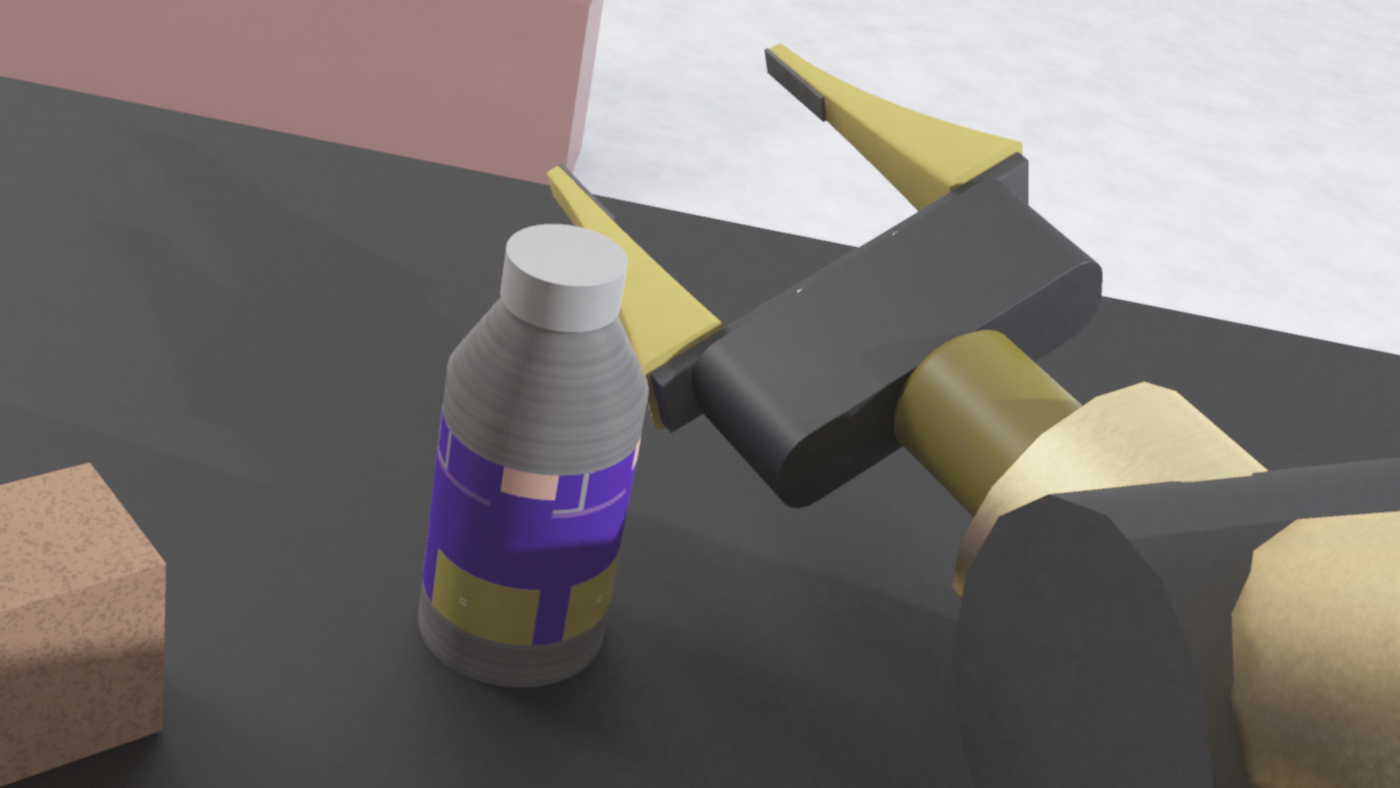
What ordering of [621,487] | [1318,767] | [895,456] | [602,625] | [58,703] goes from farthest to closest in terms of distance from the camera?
1. [895,456]
2. [602,625]
3. [621,487]
4. [58,703]
5. [1318,767]

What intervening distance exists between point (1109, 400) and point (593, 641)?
15.3 cm

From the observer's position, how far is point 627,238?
1.853 ft

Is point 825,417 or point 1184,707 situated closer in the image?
point 1184,707

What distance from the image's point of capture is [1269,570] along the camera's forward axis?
0.397 m

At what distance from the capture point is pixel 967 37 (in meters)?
2.786

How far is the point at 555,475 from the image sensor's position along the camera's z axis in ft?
1.523

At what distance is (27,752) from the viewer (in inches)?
17.41

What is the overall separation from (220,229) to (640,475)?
0.636 feet

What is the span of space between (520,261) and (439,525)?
0.261ft

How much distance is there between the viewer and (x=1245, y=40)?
298.4 centimetres

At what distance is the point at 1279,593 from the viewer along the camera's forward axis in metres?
0.385

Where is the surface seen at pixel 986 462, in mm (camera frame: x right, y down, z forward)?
(75, 18, 488)

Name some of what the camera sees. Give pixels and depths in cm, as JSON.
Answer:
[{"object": "bottle", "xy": [534, 466], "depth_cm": 46.2}]

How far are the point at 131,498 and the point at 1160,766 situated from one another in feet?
0.990

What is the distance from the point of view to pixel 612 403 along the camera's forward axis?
464mm

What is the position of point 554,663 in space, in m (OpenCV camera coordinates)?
(-0.039, 0.072, 0.502)

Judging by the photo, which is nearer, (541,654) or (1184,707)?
(1184,707)
